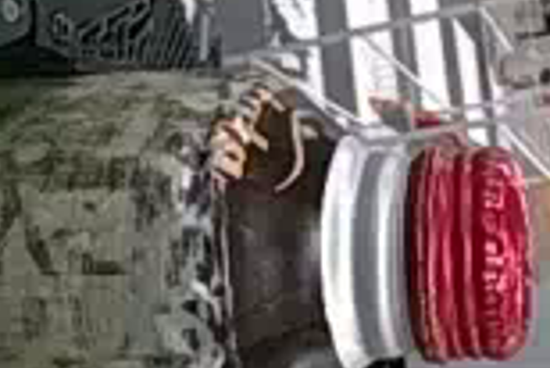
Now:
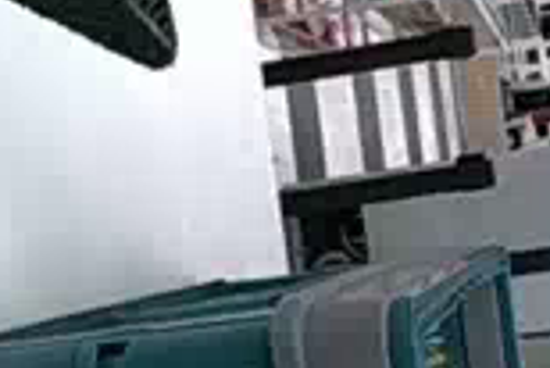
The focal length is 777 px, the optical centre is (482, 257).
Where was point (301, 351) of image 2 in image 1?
out of view
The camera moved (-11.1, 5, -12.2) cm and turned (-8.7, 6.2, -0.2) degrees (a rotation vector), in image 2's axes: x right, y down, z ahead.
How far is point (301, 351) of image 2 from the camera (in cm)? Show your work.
Match in image 1: out of view, so can't triangulate
Depth by eye: about 30.9 cm
